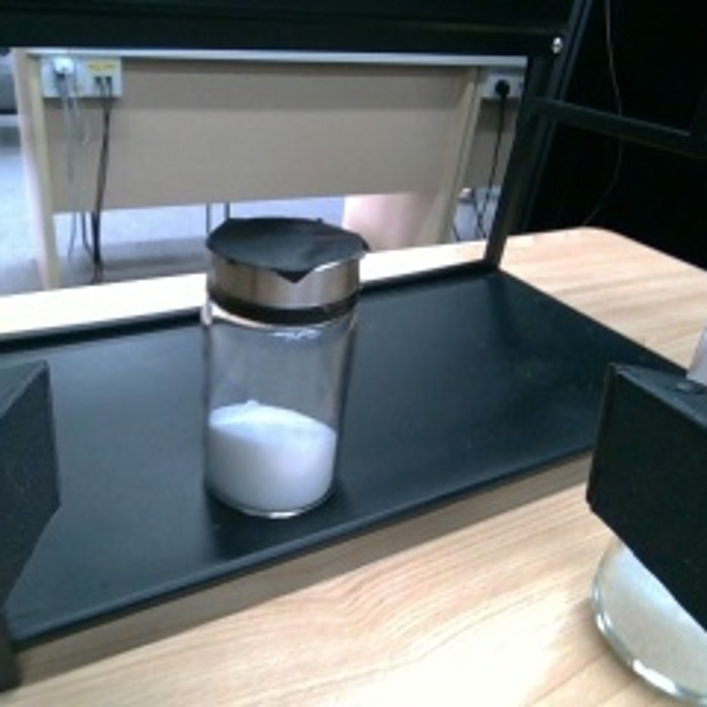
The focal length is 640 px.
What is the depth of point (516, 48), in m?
0.397
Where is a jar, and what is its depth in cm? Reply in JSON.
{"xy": [284, 260], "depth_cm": 20.9}
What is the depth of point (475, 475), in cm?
27.2
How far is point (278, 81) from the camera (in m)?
1.527
